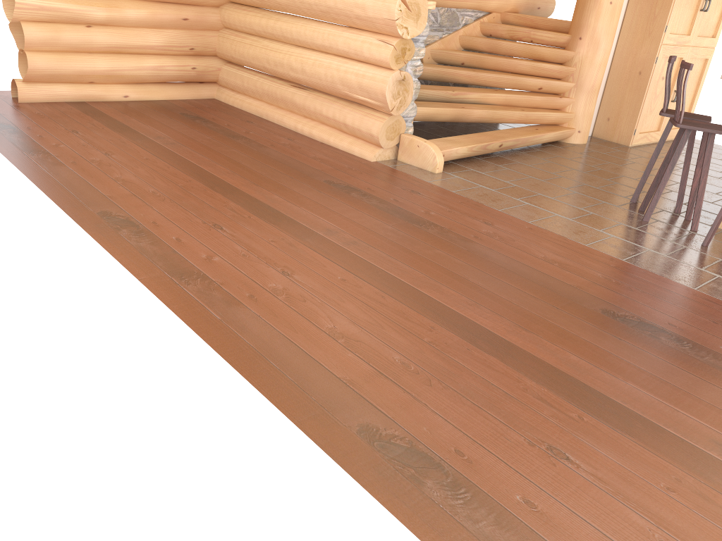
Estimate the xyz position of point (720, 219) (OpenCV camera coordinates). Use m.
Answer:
(2.84, -0.40, 4.93)

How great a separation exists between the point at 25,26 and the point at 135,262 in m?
4.39

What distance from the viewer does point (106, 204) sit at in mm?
4334

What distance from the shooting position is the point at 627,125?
8431 mm

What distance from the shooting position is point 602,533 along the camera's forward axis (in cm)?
213

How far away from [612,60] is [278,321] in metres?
7.21

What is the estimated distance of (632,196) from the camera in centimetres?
614

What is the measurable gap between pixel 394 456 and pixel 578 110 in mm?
6881

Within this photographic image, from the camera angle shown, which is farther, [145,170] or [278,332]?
[145,170]

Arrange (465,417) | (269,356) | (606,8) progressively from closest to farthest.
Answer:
1. (465,417)
2. (269,356)
3. (606,8)

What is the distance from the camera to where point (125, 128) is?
20.5 ft

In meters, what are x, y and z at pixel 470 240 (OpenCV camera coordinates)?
(0.79, -0.22, 4.53)

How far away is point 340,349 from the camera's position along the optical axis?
9.82 ft

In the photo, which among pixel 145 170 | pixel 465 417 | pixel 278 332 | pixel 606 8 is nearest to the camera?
pixel 465 417

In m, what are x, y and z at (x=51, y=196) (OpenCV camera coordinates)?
(-2.16, -0.52, 4.36)

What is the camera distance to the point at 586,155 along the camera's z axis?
7640mm

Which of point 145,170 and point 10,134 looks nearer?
point 145,170

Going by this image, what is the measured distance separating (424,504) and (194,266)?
2.06 meters

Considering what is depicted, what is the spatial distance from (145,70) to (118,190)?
11.1 ft

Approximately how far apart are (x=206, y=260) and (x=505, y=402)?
193cm

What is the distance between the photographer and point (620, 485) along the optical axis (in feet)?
7.73

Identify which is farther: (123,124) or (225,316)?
(123,124)

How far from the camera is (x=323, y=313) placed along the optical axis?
3.30 m
